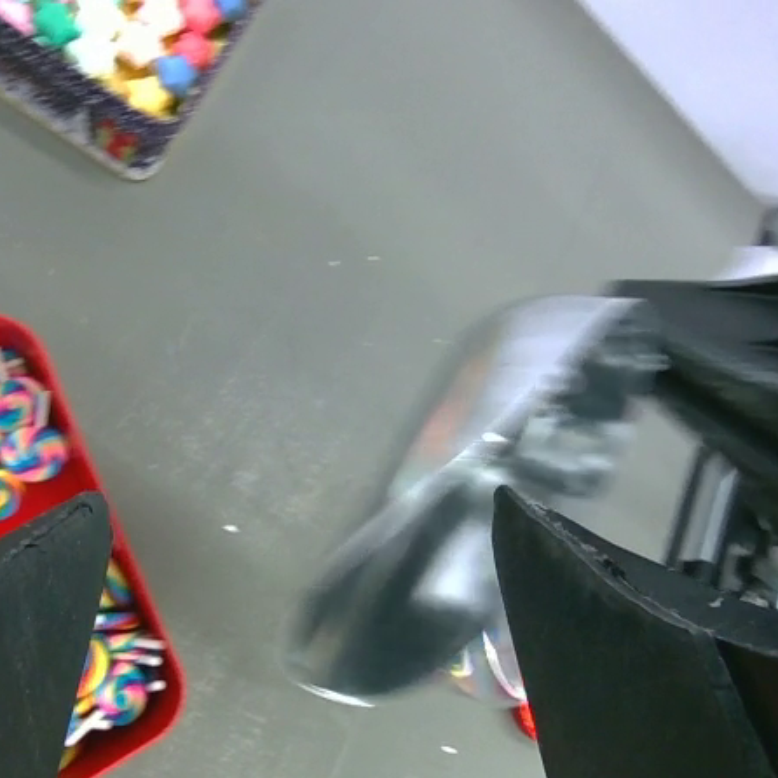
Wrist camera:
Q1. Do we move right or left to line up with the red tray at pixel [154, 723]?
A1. Left, no doubt.

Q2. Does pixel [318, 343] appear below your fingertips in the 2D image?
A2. No.

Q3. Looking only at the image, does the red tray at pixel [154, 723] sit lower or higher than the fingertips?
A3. The red tray at pixel [154, 723] is lower in the image.

